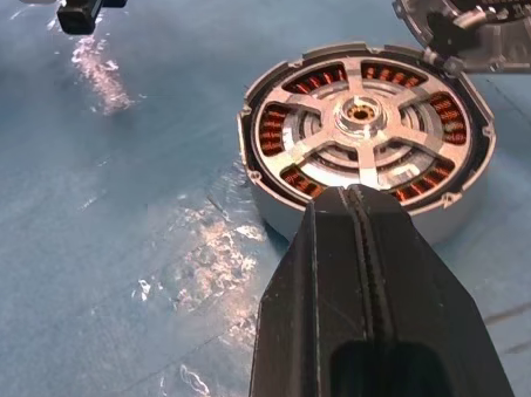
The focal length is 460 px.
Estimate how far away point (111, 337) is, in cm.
15.8
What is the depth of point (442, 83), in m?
0.187
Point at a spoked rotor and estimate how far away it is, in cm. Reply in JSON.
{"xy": [328, 127], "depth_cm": 17.8}
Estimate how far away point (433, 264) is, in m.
0.074
